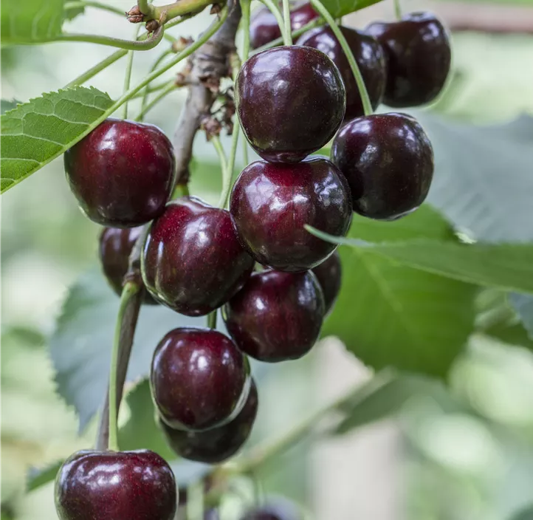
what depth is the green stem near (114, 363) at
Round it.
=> 9 inches.
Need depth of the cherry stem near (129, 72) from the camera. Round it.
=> 9 inches.
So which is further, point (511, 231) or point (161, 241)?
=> Point (511, 231).
